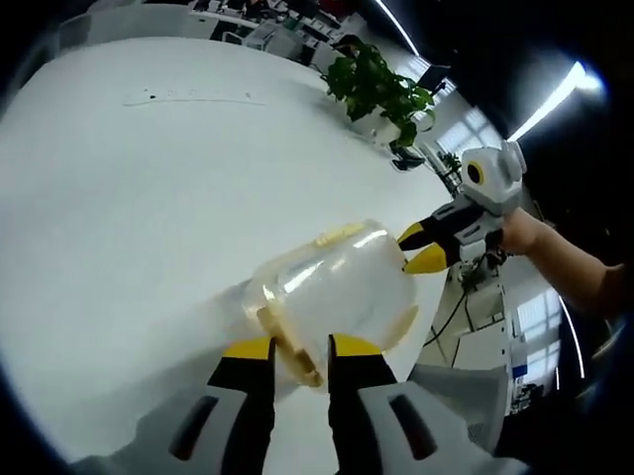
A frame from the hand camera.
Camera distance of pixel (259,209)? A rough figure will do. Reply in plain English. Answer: Pixel (259,209) sits about 0.24 metres away.
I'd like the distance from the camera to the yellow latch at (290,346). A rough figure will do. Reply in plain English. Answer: About 0.11 metres.
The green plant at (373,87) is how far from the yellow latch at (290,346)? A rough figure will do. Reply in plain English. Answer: Roughly 0.62 metres in a straight line.
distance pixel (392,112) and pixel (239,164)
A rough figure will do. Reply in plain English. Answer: Around 0.50 metres, point to point.
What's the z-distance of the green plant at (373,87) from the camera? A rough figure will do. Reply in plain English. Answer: Estimated at 0.45 metres.
